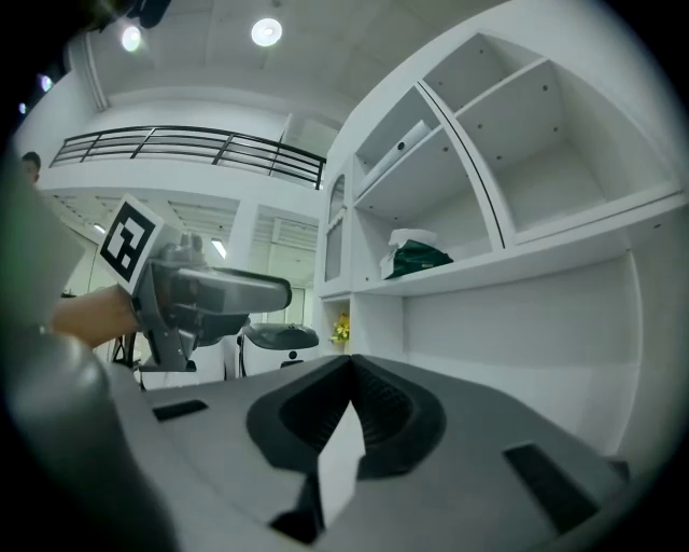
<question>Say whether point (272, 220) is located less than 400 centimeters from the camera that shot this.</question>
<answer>yes</answer>
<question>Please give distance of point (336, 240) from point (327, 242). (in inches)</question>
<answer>4.2 inches</answer>
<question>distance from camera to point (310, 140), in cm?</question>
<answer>282.4 centimeters</answer>
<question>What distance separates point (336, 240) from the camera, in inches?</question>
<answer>26.4 inches</answer>
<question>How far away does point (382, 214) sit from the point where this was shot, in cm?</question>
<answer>61.5 centimeters</answer>
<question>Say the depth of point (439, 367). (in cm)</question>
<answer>43.7 centimeters</answer>
